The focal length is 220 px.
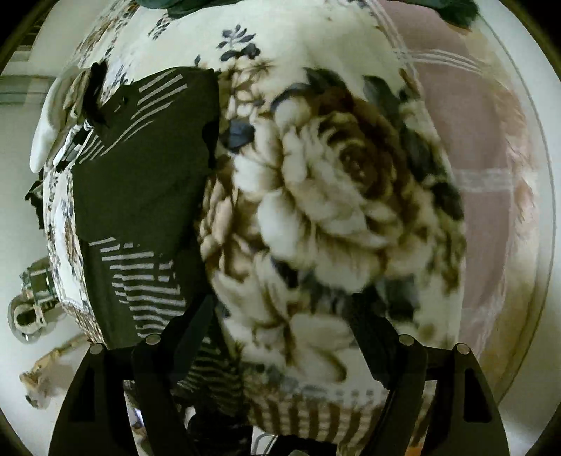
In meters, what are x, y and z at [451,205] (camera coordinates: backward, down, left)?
(-0.173, -0.032, -0.172)

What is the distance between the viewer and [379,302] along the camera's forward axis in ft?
0.699

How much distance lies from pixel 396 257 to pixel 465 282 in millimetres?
96

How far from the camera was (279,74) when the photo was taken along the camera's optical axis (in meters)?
0.205

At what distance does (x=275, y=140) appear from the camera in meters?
0.221

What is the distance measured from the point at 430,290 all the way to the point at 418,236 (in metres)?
0.062

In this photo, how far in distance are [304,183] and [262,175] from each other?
0.049 m

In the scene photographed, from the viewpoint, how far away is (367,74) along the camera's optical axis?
0.574ft

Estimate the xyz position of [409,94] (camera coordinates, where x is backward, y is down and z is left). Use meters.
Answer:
(-0.165, -0.151, -0.133)

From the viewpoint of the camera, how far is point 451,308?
0.185 m

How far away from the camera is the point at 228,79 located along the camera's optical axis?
0.742 feet

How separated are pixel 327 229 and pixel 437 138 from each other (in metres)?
0.156

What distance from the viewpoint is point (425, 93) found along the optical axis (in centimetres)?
15.7

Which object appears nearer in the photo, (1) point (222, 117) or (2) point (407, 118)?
(2) point (407, 118)

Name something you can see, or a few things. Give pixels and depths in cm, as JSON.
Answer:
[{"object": "floral blanket", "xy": [333, 196], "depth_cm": 21.2}]

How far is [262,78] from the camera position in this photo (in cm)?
21.2
